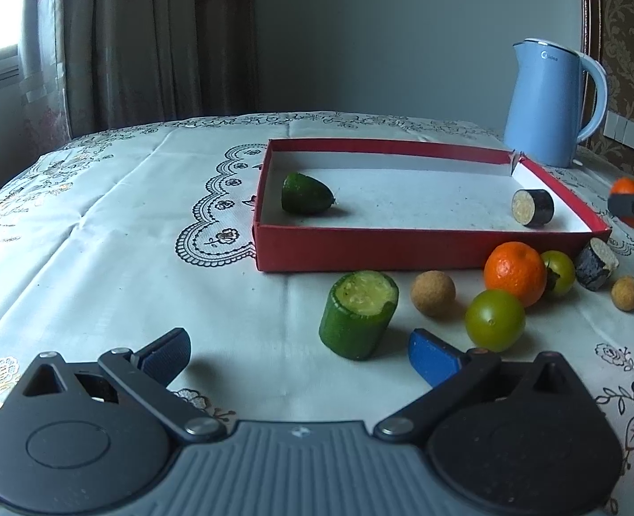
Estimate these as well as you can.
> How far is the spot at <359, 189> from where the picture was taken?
32 cm.
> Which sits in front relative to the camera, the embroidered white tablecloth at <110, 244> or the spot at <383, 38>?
The embroidered white tablecloth at <110, 244>.
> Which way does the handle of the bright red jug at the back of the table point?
The jug is light blue; its handle points right.
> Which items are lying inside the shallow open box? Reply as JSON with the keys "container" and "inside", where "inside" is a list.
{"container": "shallow open box", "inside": ["dark green vegetable end piece", "dark-skinned chunk with a pale cut face"]}
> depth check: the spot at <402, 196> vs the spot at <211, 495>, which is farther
The spot at <402, 196>.
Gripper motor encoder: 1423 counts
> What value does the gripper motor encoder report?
1423 counts
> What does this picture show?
A gripper reaches towards a table with a patterned cloth, where fruit and cut vegetable pieces lie in and around a shallow box, with a jug behind.
